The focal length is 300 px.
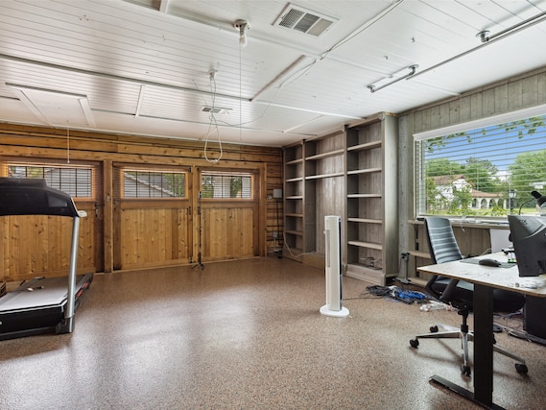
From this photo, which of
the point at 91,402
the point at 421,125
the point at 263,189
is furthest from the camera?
the point at 263,189

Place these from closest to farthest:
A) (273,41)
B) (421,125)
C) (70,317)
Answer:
1. (273,41)
2. (70,317)
3. (421,125)

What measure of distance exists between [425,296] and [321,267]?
2130 mm

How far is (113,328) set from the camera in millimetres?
3000

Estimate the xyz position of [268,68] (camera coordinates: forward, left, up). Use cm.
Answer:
(301, 5, 137)

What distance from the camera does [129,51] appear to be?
2.59 metres

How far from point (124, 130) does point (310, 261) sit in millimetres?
4355

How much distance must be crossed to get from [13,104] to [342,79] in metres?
4.24

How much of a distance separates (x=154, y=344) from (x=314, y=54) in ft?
9.81

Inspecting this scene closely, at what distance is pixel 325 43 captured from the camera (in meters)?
2.55

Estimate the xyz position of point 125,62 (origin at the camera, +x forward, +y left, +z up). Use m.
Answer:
(2.81, 1.42, 1.36)

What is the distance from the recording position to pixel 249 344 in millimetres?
2674

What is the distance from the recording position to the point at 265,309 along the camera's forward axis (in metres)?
3.56

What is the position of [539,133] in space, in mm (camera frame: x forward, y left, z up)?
(3272, -2829, 754)

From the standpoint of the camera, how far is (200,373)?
220cm

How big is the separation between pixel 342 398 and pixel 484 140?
11.4 ft

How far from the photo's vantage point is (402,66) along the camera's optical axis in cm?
304

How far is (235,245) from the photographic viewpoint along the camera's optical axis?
6.72 metres

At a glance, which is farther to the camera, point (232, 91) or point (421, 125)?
point (421, 125)

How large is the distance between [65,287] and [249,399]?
306cm

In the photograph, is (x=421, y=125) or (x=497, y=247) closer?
(x=497, y=247)

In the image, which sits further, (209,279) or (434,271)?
(209,279)

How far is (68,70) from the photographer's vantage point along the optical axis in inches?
114
